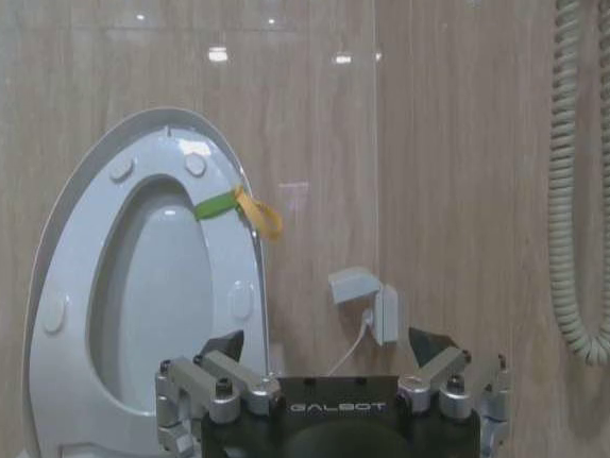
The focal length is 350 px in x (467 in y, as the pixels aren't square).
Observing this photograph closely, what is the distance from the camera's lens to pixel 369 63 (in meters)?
0.923

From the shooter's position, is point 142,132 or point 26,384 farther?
point 142,132

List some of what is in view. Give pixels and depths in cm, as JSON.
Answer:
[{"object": "raised lid", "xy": [152, 283], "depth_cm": 62.2}]

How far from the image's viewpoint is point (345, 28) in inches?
36.11

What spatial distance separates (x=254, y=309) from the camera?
553mm

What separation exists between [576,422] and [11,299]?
109.6 cm

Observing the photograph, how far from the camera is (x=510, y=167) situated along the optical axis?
0.378m

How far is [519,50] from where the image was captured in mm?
364

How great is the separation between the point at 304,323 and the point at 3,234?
2.485 feet

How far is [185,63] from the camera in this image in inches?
34.87

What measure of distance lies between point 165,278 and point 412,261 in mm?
472

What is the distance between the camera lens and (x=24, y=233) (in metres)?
0.843

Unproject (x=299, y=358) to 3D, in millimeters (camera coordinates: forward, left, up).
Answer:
(911, 15, -260)

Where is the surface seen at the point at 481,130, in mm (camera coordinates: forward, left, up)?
(434, -230, 97)

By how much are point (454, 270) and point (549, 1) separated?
0.922 ft

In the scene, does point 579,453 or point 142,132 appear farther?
point 142,132

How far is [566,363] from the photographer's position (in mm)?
298

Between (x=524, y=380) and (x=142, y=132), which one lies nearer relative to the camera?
(x=524, y=380)
